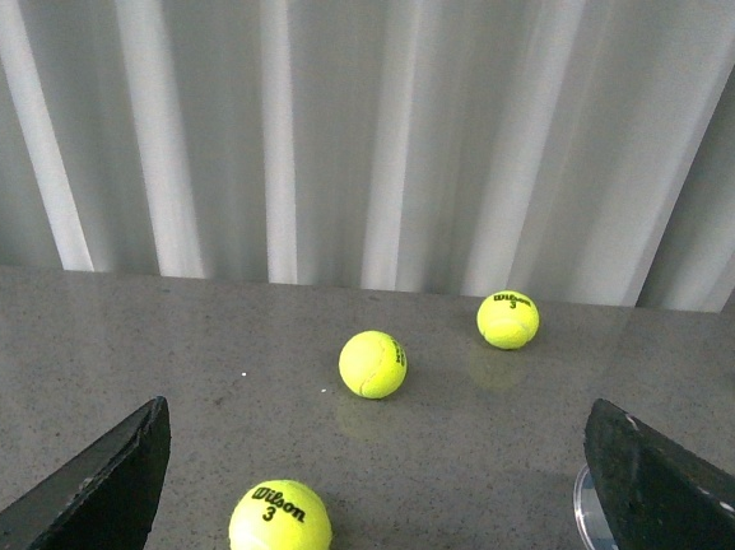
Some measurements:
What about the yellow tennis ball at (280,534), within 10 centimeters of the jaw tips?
No
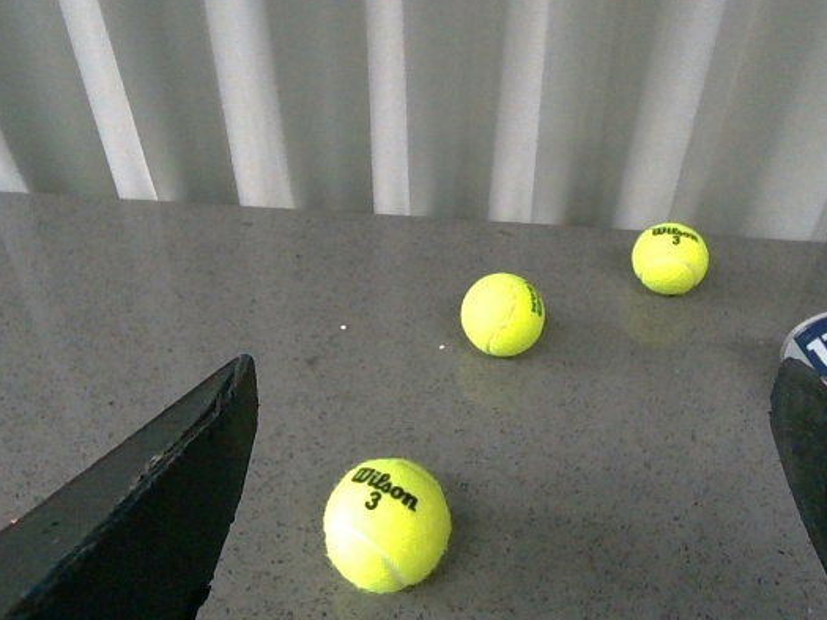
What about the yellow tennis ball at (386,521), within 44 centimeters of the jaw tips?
Yes
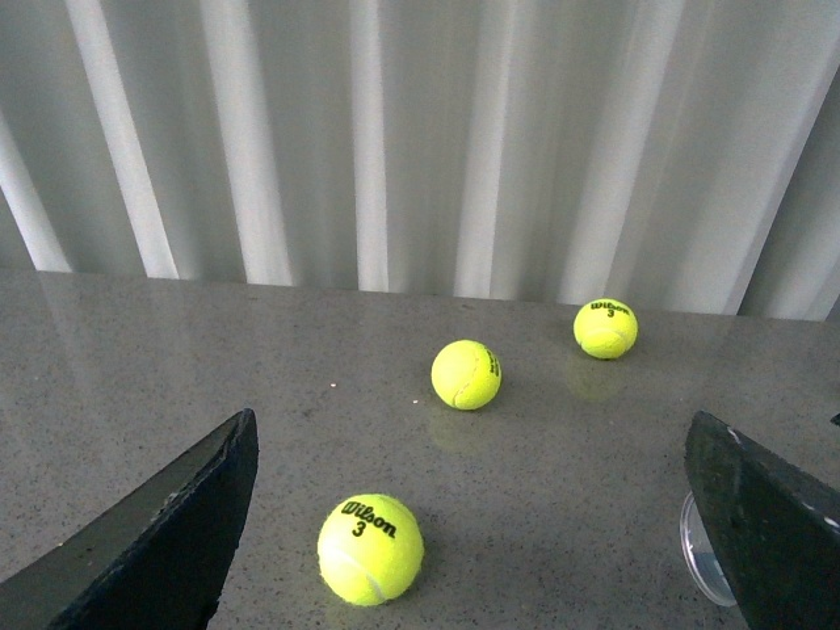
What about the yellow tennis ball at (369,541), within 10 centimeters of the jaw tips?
No
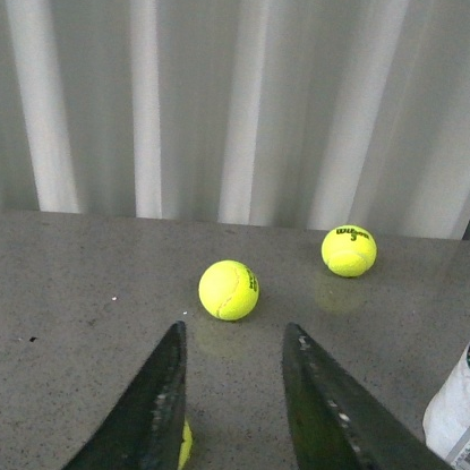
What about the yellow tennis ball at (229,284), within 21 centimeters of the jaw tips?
No
